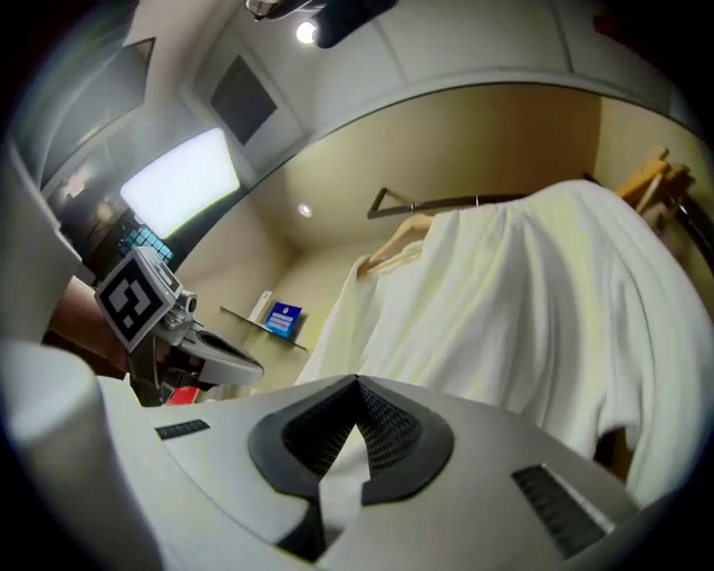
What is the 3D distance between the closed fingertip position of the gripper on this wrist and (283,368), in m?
0.735

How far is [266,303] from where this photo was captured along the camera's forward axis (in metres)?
0.931

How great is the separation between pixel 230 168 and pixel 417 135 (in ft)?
2.401

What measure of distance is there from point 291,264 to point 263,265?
0.227 metres

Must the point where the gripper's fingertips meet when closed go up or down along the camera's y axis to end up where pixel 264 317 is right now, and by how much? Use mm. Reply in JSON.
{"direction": "down", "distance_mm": 120}

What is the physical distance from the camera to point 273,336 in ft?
2.792

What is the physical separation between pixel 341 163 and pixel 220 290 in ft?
3.078

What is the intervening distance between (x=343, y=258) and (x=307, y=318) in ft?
1.305

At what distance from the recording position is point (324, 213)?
0.876 meters

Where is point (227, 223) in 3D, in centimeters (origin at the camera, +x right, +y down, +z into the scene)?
(-80.2, -39.6, 84.4)

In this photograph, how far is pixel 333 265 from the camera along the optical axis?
0.971 meters

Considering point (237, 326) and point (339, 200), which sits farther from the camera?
point (237, 326)

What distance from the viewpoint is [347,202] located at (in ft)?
2.521

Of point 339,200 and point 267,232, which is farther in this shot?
point 267,232

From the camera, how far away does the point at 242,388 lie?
2.376 ft

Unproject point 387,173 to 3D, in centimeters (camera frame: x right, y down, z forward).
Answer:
(11.6, -45.2, 58.4)

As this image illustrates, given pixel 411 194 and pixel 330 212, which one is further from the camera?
pixel 330 212

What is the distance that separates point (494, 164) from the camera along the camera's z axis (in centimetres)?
39.4

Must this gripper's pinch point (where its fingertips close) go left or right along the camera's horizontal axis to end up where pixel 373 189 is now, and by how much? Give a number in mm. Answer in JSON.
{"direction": "right", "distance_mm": 72}

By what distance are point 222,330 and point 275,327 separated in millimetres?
381

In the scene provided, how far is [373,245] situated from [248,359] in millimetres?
828

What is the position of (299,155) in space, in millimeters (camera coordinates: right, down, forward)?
(-259, -589, 613)

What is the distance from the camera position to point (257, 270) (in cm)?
102.4

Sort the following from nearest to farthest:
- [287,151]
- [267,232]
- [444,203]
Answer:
[444,203]
[287,151]
[267,232]

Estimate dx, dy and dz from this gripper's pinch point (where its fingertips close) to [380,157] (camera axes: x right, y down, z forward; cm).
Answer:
(9.3, -54.3, 43.1)

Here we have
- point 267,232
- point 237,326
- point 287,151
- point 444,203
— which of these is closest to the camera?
point 444,203

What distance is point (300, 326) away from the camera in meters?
0.799
